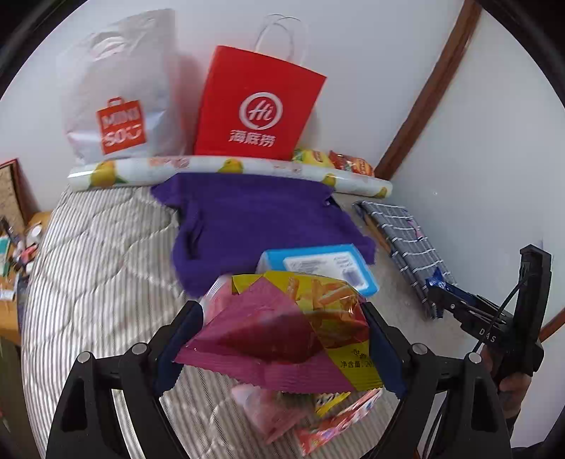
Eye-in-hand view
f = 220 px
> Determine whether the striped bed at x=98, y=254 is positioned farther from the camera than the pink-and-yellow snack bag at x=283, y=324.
Yes.
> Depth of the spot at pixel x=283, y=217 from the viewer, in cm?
About 41.0 cm.
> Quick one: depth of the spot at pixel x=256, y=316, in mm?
About 84 mm.
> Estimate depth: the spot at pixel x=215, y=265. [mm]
About 247 mm.
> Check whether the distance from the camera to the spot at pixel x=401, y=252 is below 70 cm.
Yes.
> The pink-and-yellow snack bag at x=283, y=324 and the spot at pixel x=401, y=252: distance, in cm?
About 43.5 cm.
